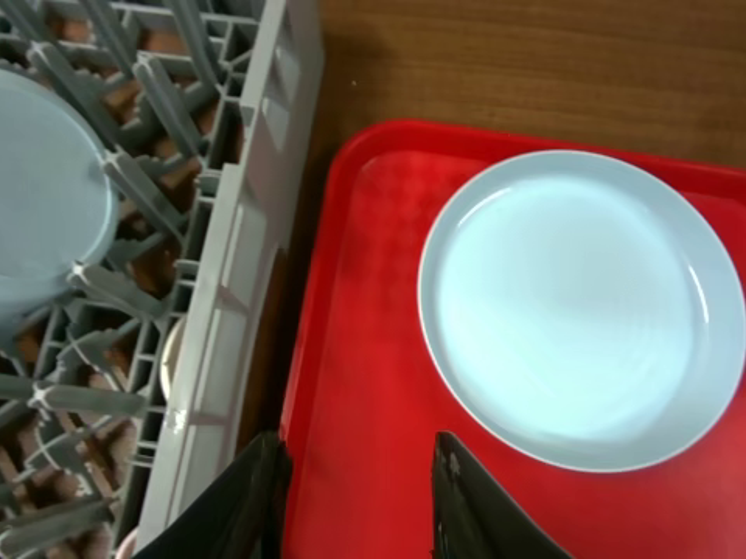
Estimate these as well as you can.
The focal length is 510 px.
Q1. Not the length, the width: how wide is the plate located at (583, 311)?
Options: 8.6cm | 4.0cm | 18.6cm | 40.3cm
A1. 18.6cm

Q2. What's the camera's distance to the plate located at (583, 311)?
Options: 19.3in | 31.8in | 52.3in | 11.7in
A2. 11.7in

